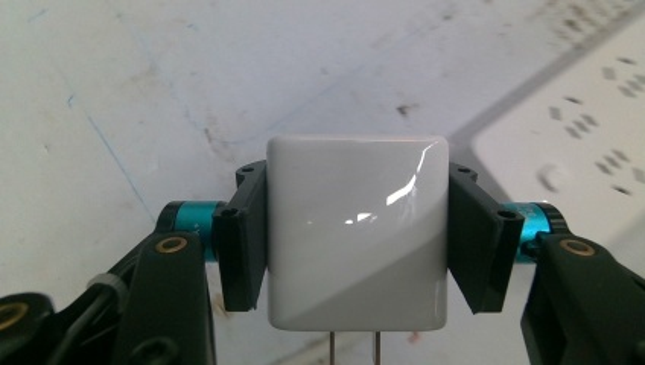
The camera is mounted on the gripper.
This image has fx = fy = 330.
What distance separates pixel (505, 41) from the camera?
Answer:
~22.5 cm.
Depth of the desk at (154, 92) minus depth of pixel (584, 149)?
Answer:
~3.5 cm.
